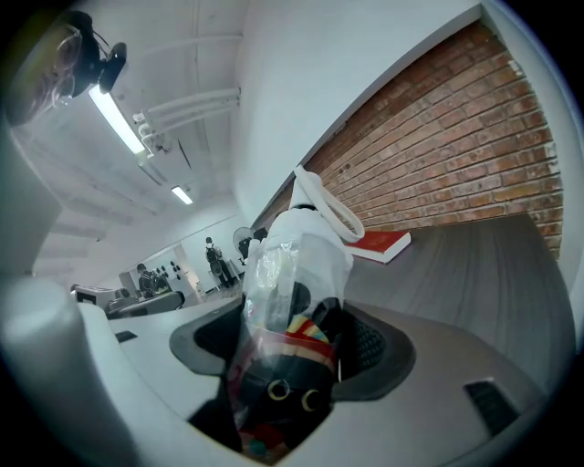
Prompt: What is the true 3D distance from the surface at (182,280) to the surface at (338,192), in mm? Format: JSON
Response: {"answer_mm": 7527}

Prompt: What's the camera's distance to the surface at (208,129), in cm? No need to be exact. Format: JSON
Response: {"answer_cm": 197}

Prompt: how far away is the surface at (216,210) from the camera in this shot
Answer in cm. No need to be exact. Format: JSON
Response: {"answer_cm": 469}

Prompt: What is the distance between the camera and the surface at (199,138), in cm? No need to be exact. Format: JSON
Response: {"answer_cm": 215}

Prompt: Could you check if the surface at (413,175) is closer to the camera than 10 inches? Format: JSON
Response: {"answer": false}

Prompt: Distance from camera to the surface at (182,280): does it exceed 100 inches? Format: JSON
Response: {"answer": true}

